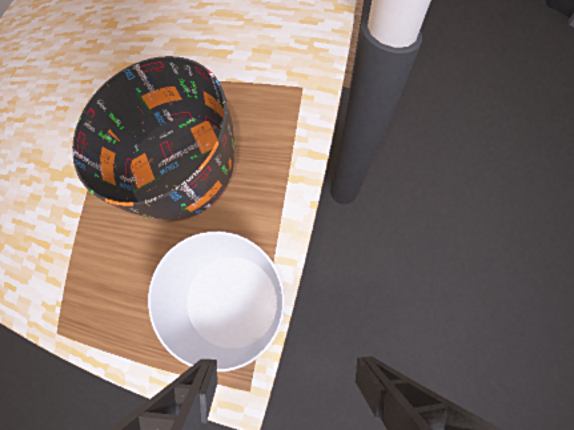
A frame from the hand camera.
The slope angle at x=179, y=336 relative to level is 83°.
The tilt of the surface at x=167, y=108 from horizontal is 79°.
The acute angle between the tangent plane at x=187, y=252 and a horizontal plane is 86°.
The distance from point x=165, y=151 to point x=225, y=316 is 218 millimeters.
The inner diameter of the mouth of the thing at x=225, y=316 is 122 millimeters.
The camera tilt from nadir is 15°.
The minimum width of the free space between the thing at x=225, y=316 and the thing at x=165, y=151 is 35 millimeters.
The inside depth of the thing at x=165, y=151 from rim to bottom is 108 millimeters.
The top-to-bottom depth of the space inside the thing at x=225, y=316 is 76 millimeters.
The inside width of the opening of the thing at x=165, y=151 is 163 millimeters.
